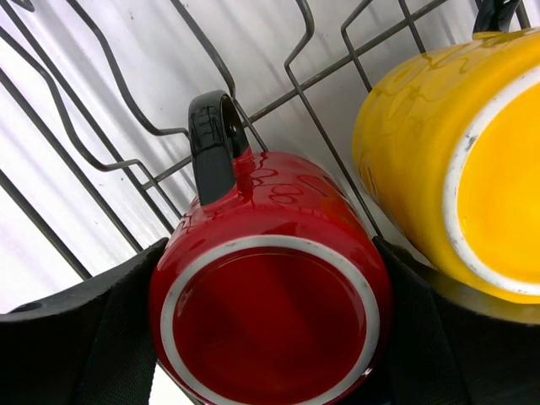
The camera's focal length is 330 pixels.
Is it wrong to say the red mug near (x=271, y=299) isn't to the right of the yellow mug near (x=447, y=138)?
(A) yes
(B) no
B

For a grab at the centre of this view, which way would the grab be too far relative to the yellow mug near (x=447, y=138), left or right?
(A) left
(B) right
A

